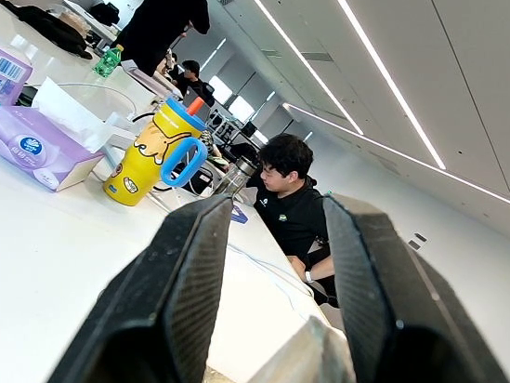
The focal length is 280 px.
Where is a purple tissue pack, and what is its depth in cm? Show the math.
Position in the image: (21, 135)
Edge pixels: (23, 170), (54, 124)
Apparent size = √((54 - 23)² + (170 - 124)²) = 55 px
Actual size ≈ 7.0 cm
Distance = focal length × actual size / apparent size = 280 × 7.0 / 55 = 35.6 cm
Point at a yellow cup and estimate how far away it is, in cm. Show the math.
Position in the image: (168, 137)
Edge pixels: (126, 204), (195, 117)
Apparent size = √((195 - 126)² + (204 - 117)²) = 111 px
Actual size ≈ 18.0 cm
Distance = focal length × actual size / apparent size = 280 × 18.0 / 111 = 45.4 cm
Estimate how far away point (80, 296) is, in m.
0.27
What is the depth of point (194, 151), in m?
0.45
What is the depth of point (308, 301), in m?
0.70
